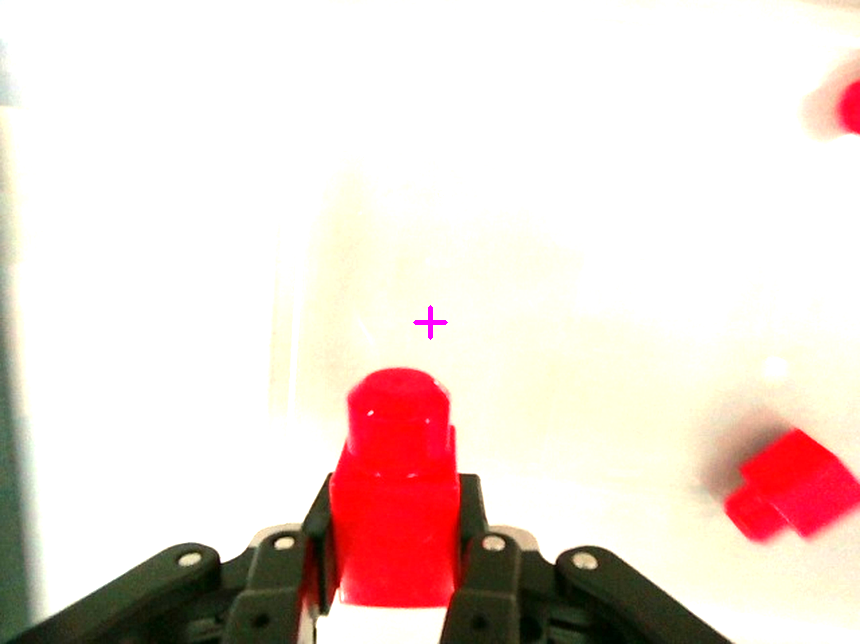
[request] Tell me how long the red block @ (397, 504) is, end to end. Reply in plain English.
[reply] Looks like 5.9 centimeters.
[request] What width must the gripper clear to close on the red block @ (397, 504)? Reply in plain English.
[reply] The red block @ (397, 504): about 3.1 centimeters.
